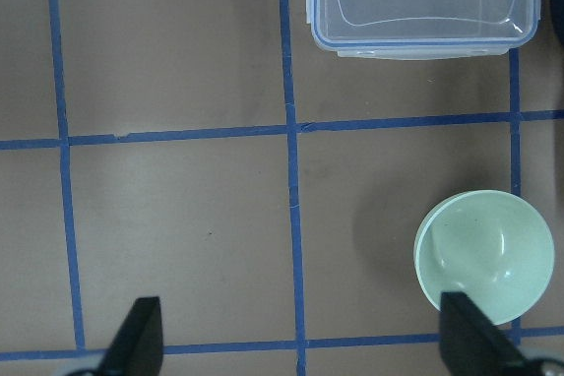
The green bowl at column 483, row 243: left or right of the hand?
A: right
B: left
A: right
By how much should the gripper move forward to bring its tips level with the green bowl at column 483, row 243?
A: 8.6 centimetres
B: 62.8 centimetres
C: 32.3 centimetres
D: 16.6 centimetres
C: 32.3 centimetres
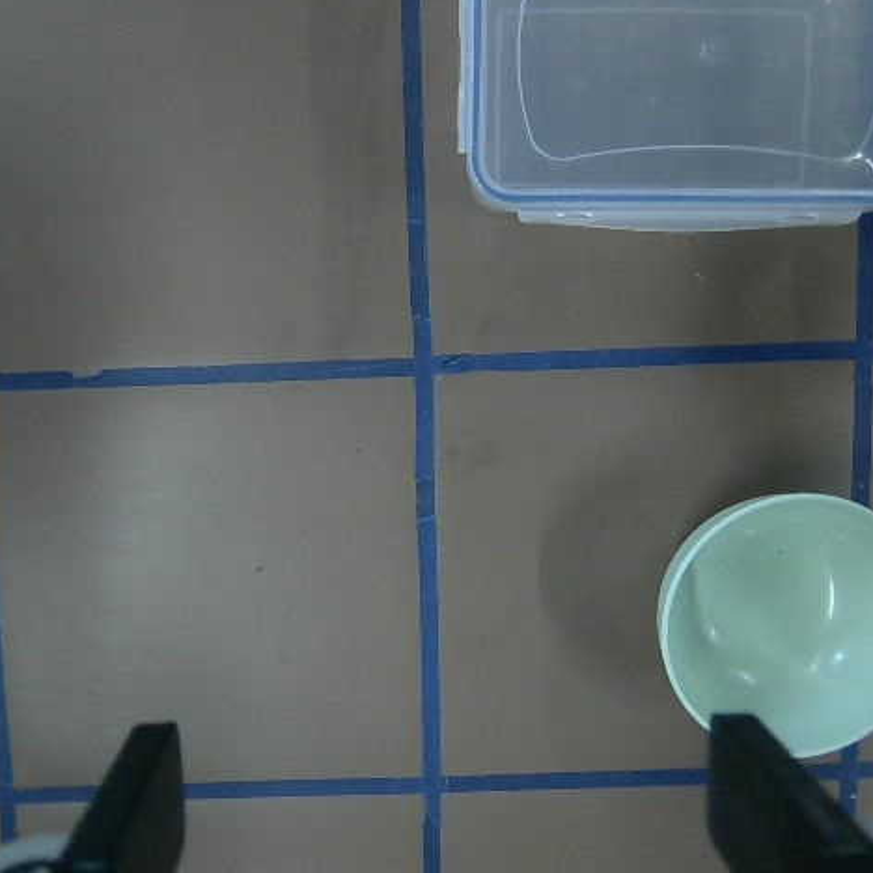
The green bowl at column 795, row 616: left or right of the hand?
A: left
B: right
B: right
By how much should the gripper move forward to bring its tips level with the green bowl at column 795, row 616?
A: 31.1 centimetres
B: 15.4 centimetres
A: 31.1 centimetres
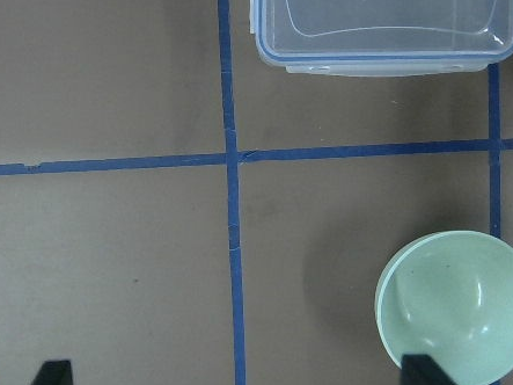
The green bowl at column 457, row 302: left or right of the hand?
A: left
B: right
B: right
By how much should the gripper move forward to bring its tips level with the green bowl at column 457, row 302?
A: 32.4 centimetres
B: 22.5 centimetres
C: 46.6 centimetres
D: 67.0 centimetres
A: 32.4 centimetres
